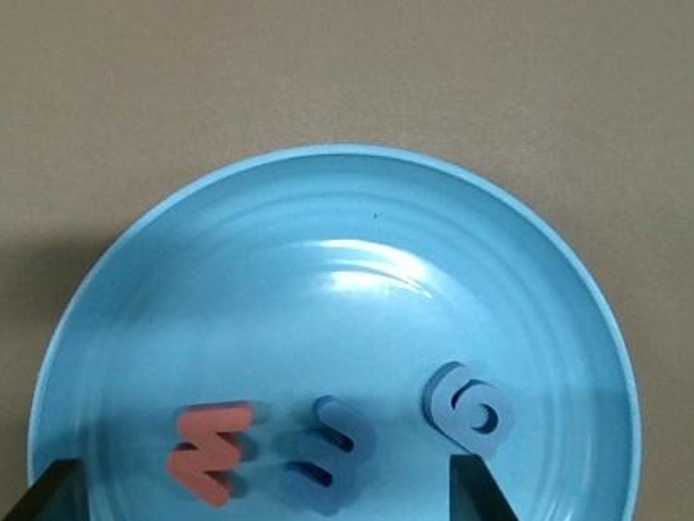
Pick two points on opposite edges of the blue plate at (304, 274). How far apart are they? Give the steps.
Real span: about 18.9 cm
Edge pixels: (38, 382), (632, 382)
Span in pixels = 632 - 38 = 594 px
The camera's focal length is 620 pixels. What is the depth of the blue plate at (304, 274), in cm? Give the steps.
Distance from the camera = focal length * real span / span in pixels = 620 * 18.9 / 594 = 19.7 cm
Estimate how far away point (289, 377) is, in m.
0.213
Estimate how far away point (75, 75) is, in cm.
21.1
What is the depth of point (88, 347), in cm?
19.5
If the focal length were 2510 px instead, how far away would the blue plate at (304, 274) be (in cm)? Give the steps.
Distance from the camera = focal length * real span / span in pixels = 2510 * 18.9 / 594 = 79.9 cm
